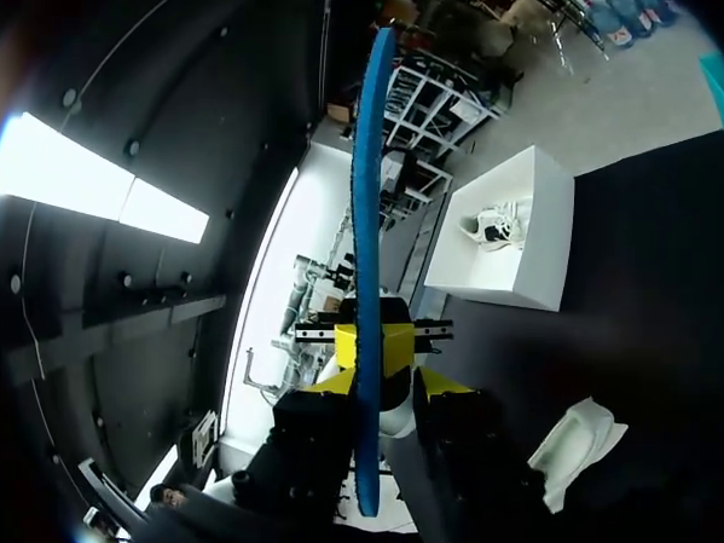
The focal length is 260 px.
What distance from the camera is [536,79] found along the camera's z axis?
1.696 meters

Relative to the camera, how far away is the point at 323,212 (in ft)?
15.601

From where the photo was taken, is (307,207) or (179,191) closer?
(179,191)

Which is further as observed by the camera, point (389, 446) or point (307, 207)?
point (307, 207)

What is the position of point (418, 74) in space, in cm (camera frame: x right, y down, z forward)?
(60.4, -237.5, 231.7)

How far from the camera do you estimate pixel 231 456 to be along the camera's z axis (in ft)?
13.895

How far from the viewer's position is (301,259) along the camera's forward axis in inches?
63.62

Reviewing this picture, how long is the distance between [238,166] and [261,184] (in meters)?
0.776

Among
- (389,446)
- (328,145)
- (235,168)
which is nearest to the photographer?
(389,446)

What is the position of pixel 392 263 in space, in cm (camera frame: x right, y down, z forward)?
(21.8, -6.1, 182.5)

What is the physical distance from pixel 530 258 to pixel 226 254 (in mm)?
5061

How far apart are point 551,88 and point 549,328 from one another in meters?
2.558

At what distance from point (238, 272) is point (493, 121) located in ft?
16.119

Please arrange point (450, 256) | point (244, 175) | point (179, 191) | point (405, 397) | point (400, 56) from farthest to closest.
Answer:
point (244, 175) → point (179, 191) → point (400, 56) → point (450, 256) → point (405, 397)

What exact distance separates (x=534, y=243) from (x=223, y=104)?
3.692 m

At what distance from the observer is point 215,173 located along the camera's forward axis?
320.7cm

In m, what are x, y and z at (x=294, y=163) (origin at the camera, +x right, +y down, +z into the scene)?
(-1.366, -2.097, 4.558)

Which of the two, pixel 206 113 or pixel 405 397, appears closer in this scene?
pixel 405 397

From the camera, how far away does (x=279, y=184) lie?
14.907ft

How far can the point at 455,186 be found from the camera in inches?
125.56

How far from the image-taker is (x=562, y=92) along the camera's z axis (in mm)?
1261

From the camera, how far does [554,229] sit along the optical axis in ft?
1.195

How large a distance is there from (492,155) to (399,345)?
2986 mm
